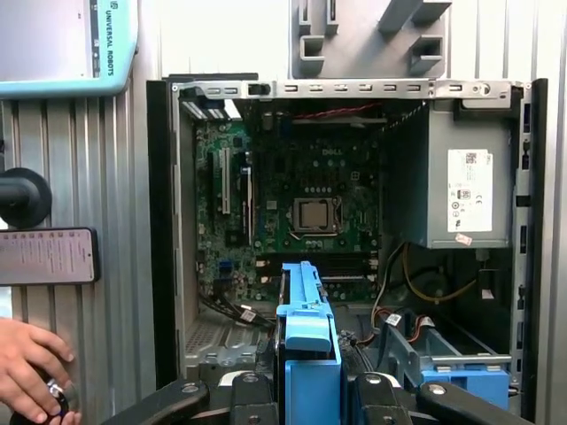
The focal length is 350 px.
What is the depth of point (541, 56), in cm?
47.4
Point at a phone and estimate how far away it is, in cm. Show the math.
Location: (42, 256)
Opposite edges: (48, 229), (50, 285)
Span in pixels = sqrt((50 - 48)^2 + (285 - 229)^2) = 56 px
Physical span: about 7.7 cm
Distance = focal length * physical span / span in pixels = 350 * 7.7 / 56 = 48.1 cm
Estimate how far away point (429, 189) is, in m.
0.329
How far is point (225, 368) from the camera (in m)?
0.337
